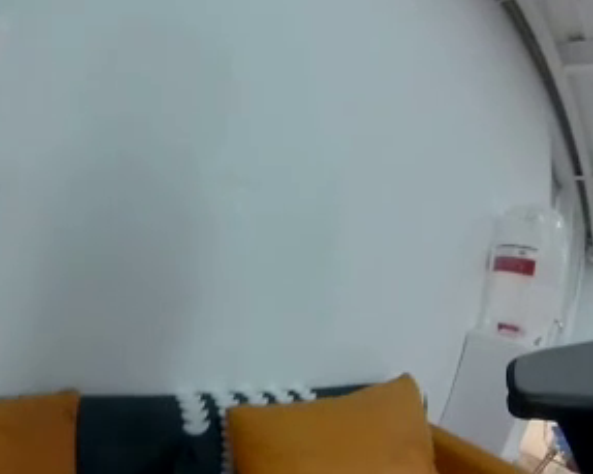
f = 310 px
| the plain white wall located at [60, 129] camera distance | 13.7 inches |
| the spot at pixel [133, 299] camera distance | 15.5 inches |
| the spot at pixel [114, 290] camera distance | 14.9 inches |
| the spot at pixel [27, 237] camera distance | 12.1 inches |
